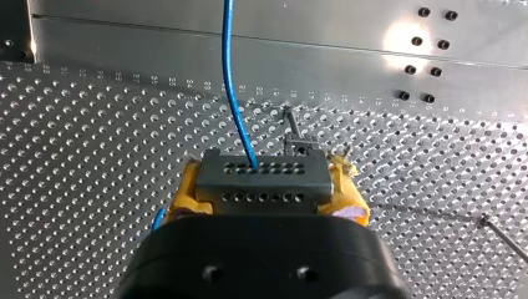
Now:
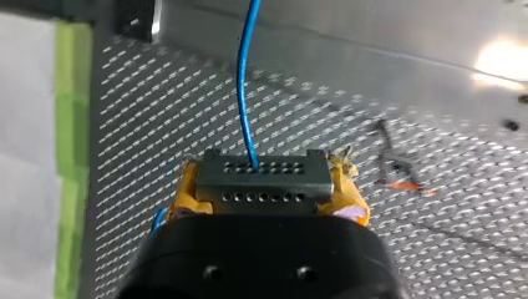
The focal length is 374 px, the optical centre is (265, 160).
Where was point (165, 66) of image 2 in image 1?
[53, 85]
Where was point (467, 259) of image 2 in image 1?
[388, 226]
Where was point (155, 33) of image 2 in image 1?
[35, 52]
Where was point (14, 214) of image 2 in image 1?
out of view
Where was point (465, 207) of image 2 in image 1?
[377, 178]
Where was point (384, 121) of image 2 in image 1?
[289, 109]
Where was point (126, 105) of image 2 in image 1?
[17, 133]
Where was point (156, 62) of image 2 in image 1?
[42, 83]
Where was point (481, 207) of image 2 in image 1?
[391, 175]
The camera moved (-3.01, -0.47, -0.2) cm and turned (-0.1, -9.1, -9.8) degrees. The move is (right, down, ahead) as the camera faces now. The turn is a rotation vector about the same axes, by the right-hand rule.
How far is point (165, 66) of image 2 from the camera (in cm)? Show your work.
In image 1: (53, 85)
Lens distortion: small
With the camera's turn undone = (53, 85) rotated by (0.1, 9.1, 9.8) degrees = (140, 62)
Disparity in x = 140 - 165 = -25 px
Pixels from centre = 140 - 265 = -125 px
Depth = (focal length · move right - pixels from centre · move ahead) / disparity = (374 · (-3.01) - (-125) · (-0.2)) / (-25) = (-1125.74 - 25) / (-25) = -1150.74 / (-25) = 46.0 cm
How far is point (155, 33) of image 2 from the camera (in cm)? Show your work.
In image 1: (35, 52)
Lens distortion: small
With the camera's turn undone = (35, 52) rotated by (0.1, 9.1, 9.8) degrees = (129, 29)
Disparity in x = 129 - 155 = -26 px
Pixels from centre = 129 - 265 = -136 px
Depth = (focal length · move right - pixels from centre · move ahead) / disparity = (374 · (-3.01) - (-136) · (-0.2)) / (-26) = (-1125.74 - 27.2) / (-26) = -1152.94 / (-26) = 44.3 cm
